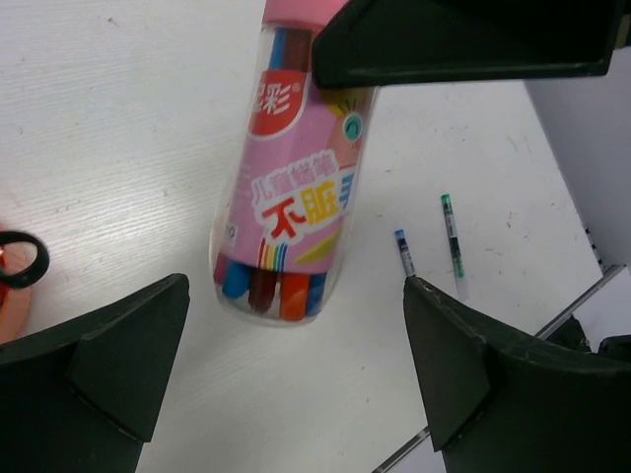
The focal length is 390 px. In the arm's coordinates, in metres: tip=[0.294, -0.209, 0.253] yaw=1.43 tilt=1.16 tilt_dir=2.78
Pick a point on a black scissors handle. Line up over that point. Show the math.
Black scissors handle: at (21, 280)
Spot straight below the gripper: (294, 283)
Offset right in the picture ≈ -0.109 m
Offset up in the picture ≈ 0.008 m
Picture right, in the arm's axes = (cos(yaw), sin(yaw)) = (cos(1.43), sin(1.43)) = (0.140, 0.990)
Picture up, in the arm's axes = (-sin(yaw), cos(yaw)) = (-0.990, 0.140)
Move = offset right · picture right + offset up · picture up = -0.109 · (0.140, 0.990) + 0.008 · (-0.990, 0.140) = (-0.023, -0.107) m
Goal = tip + move = (0.294, -0.209) + (-0.023, -0.107) = (0.271, -0.316) m
Distance to move = √((-0.023)² + (-0.107)²) = 0.109 m
Lined up before the move (within 0.02 m)? 0.109 ≥ 0.02, so no
